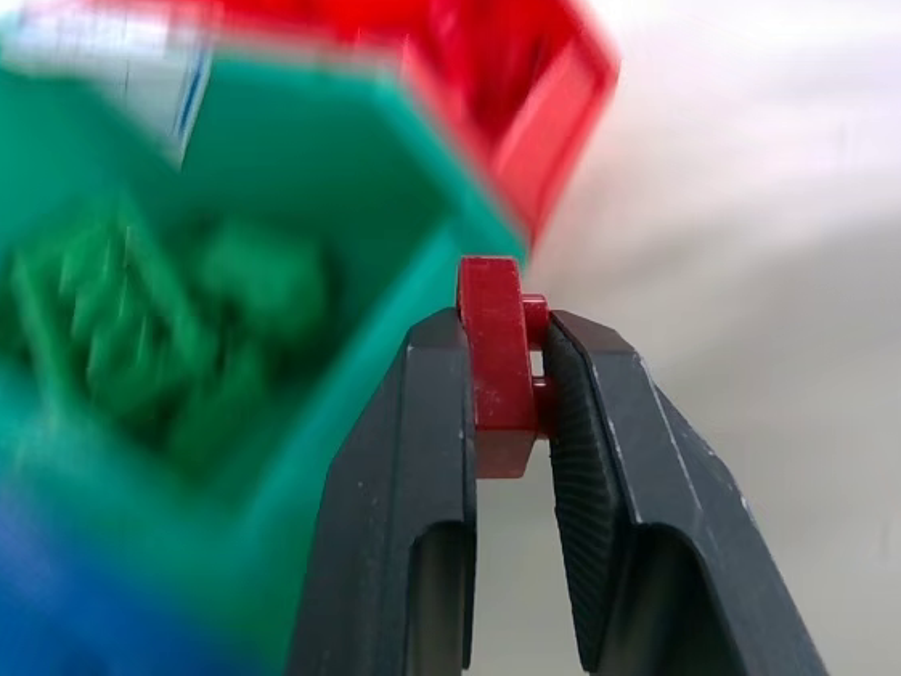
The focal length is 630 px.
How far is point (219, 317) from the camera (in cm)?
17.9
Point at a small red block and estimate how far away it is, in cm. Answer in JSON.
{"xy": [501, 363], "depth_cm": 9.1}
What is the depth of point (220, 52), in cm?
17.1
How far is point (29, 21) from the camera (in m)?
0.185
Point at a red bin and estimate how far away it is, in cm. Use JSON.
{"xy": [542, 146], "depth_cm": 21.9}
